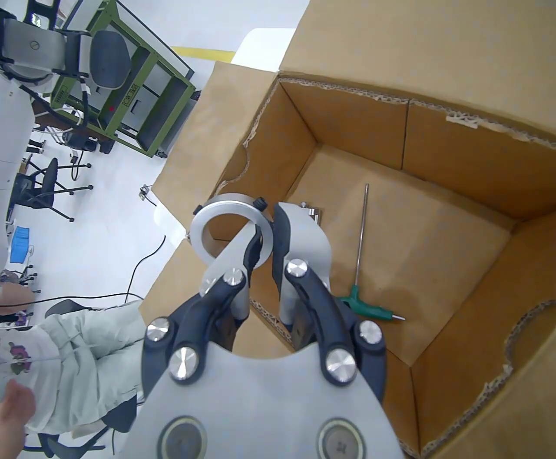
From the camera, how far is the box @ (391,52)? Roughly 16.4 centimeters from the viewpoint.
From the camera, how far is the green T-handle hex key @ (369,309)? Roughly 27.4 centimeters from the viewpoint.
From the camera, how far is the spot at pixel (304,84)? Roughly 22.2 centimeters from the viewpoint.
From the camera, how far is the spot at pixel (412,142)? Roughly 20.9 centimeters from the viewpoint.
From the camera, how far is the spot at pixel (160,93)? Roughly 151.0 centimeters from the viewpoint.
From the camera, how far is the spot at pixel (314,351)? Roughly 6.2 centimeters from the viewpoint.
